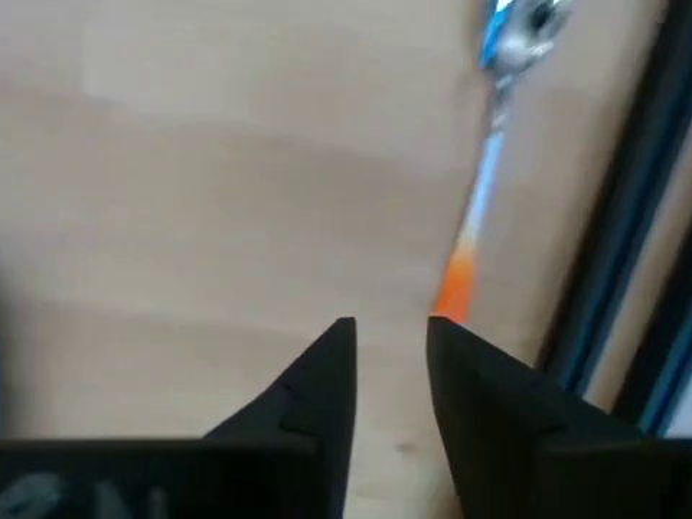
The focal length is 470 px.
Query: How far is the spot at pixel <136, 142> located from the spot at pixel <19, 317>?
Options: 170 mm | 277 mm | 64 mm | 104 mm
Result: 104 mm
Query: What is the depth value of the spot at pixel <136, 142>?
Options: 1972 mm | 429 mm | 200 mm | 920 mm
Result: 200 mm
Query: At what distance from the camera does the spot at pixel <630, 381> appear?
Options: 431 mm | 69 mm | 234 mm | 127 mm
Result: 234 mm
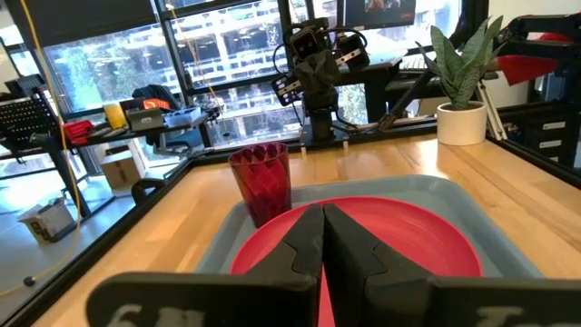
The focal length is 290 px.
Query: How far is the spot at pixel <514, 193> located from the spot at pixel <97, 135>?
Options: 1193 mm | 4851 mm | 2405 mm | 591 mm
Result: 2405 mm
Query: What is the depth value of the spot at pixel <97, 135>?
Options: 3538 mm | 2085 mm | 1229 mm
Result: 2085 mm
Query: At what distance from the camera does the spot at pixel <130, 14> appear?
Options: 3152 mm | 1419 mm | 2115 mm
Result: 3152 mm
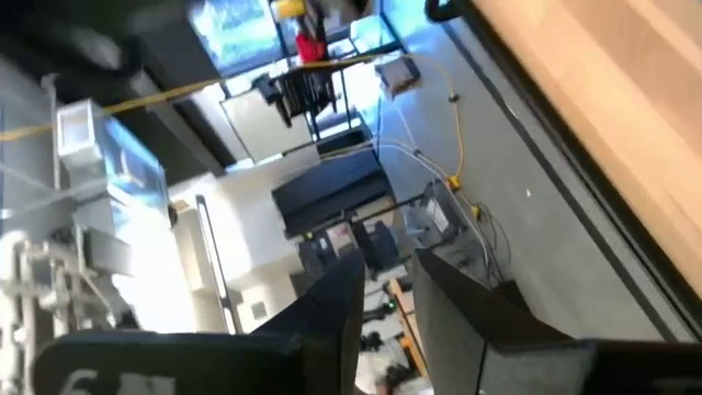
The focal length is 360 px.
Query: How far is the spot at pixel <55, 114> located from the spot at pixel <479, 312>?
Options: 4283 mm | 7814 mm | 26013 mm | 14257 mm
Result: 4283 mm
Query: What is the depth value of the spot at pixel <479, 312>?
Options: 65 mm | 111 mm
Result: 65 mm
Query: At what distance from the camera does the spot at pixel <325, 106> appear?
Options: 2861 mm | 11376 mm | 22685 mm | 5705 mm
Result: 2861 mm
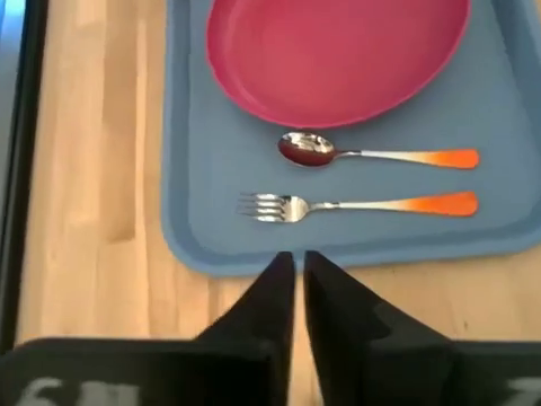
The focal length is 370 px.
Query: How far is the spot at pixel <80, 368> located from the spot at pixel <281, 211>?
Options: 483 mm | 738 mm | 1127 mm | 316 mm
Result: 316 mm
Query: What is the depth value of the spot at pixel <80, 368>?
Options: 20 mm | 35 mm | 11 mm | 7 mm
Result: 35 mm
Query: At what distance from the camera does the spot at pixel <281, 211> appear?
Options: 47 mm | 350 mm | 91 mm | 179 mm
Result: 350 mm
